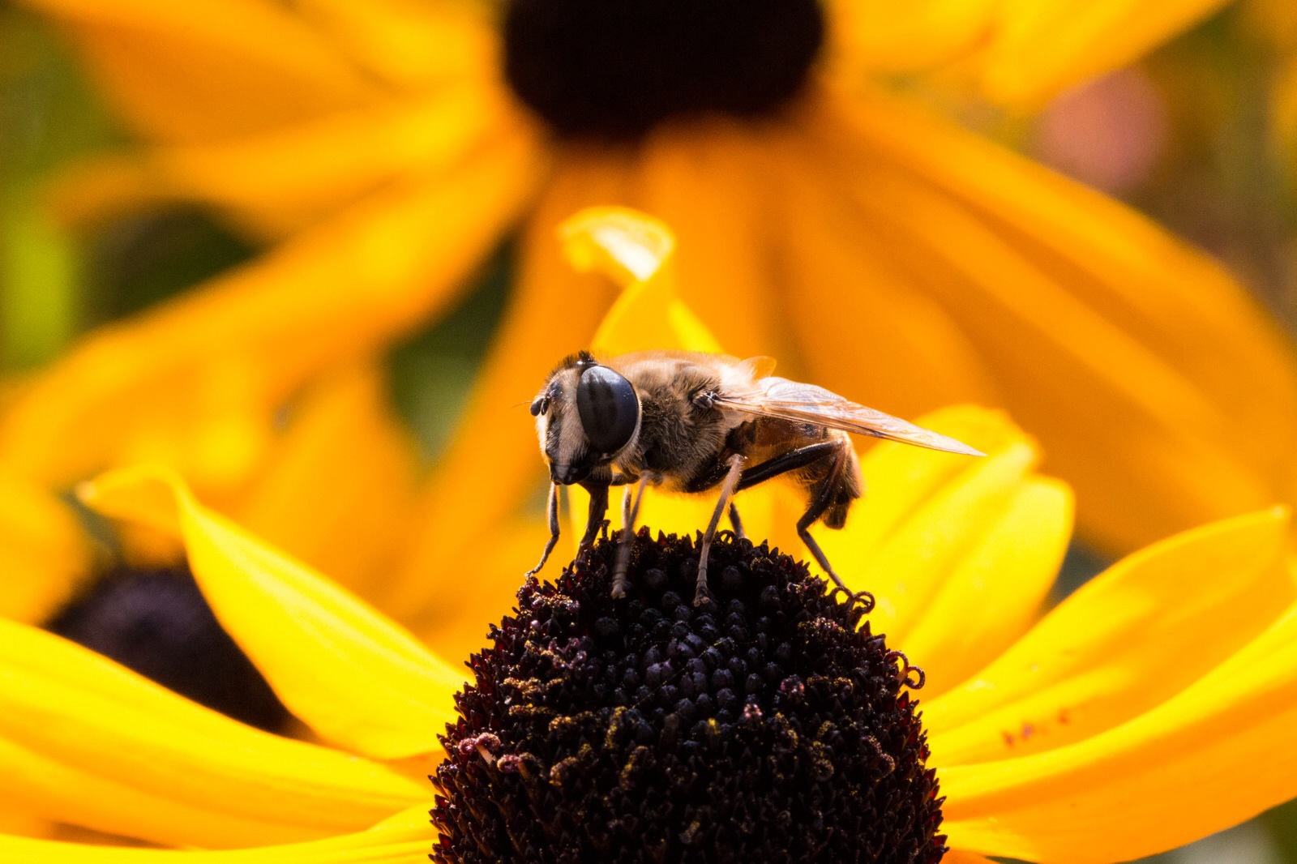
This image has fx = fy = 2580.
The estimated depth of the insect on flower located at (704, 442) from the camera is 0.08 m.
